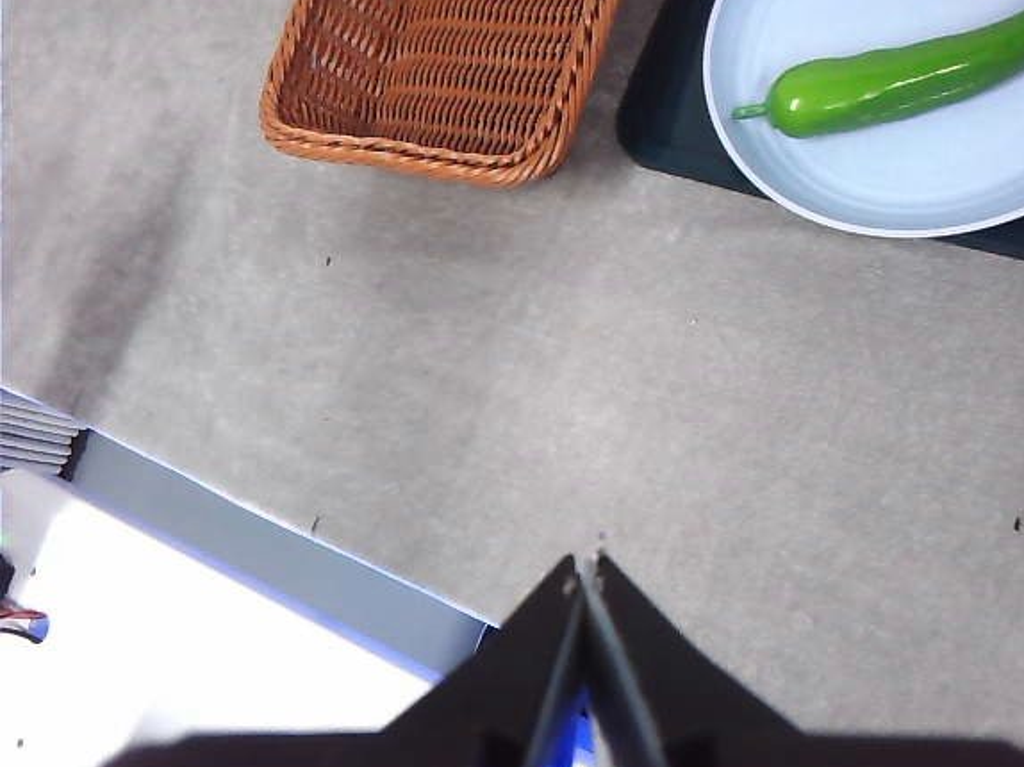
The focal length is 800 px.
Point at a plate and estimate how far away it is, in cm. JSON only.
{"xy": [982, 163], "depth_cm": 34.9}
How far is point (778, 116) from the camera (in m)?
0.364
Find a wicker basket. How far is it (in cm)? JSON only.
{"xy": [466, 88], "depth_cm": 45.5}
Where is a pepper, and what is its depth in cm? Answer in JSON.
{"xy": [830, 93], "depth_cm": 35.0}
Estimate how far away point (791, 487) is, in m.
0.359
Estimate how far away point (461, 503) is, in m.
0.418
